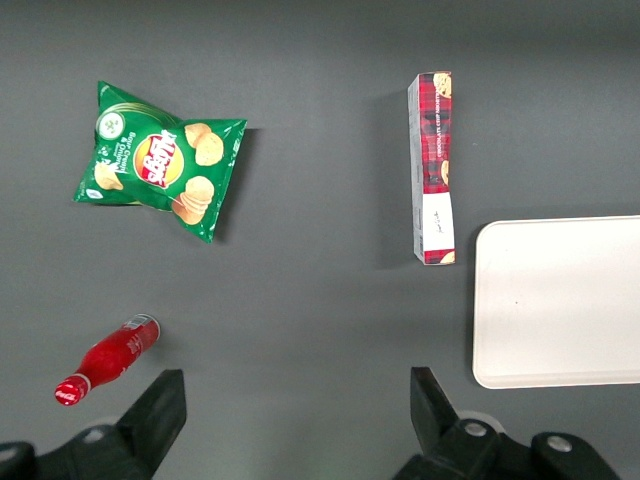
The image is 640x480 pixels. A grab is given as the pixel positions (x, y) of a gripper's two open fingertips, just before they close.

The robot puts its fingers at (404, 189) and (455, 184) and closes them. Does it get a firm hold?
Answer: Yes

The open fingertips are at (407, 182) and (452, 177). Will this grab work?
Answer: Yes

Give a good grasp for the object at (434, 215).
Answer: [[409, 174], [450, 171]]

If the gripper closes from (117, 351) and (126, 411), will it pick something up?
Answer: No

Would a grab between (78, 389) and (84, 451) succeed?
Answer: No

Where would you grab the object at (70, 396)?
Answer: [[75, 359], [105, 390]]

